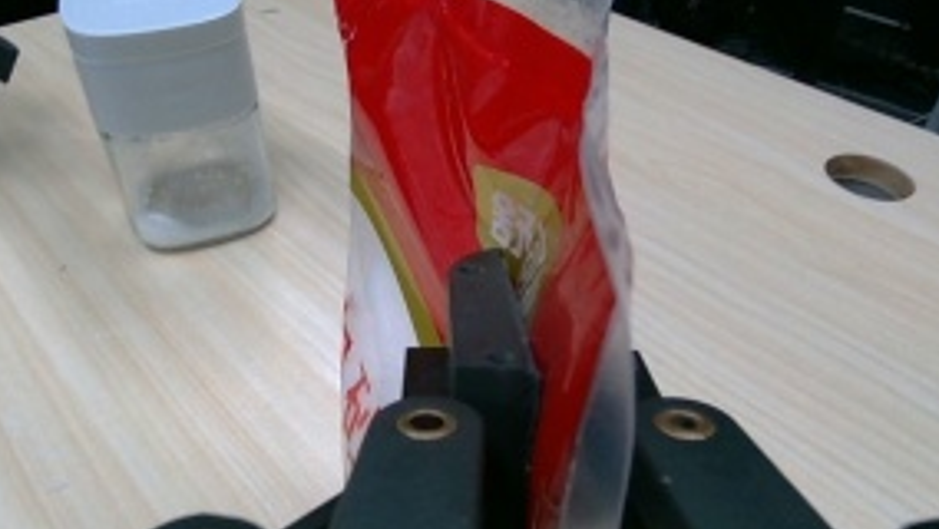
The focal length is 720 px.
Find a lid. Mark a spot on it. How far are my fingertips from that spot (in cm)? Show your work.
Where the fingertips would meet: at (508, 305), depth ≈ 11.2 cm
Lid: at (143, 8), depth ≈ 30.4 cm
Forward = object depth - fingertip depth = 30.4 - 11.2 = 19.2 cm
Right of the fingertips ≈ -13.9 cm
Down from the fingertips ≈ -11.5 cm
Distance = √(forward² + right² + down²) = √(19.2² + (-13.9)² + (-11.5)²) = 26.3 cm
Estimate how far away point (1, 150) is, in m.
0.428
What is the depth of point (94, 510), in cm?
25.2
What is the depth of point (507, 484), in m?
0.080
